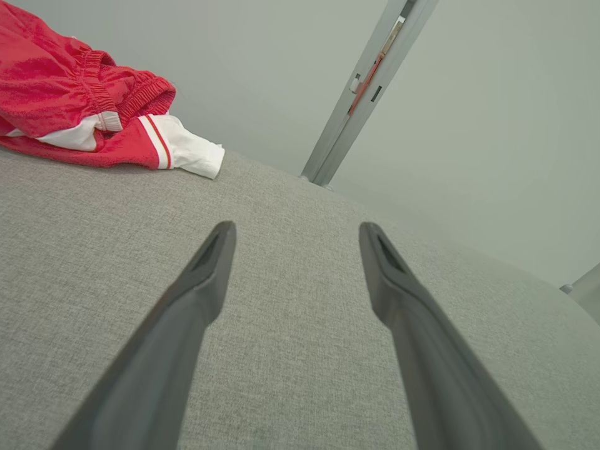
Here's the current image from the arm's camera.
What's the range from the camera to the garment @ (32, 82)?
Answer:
0.227 m
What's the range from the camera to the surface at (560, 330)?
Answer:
0.435 m
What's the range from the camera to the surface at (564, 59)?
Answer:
0.618 m
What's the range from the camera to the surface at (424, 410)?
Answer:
0.061 m
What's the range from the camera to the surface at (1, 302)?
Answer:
0.163 m
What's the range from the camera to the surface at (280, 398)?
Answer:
0.195 m
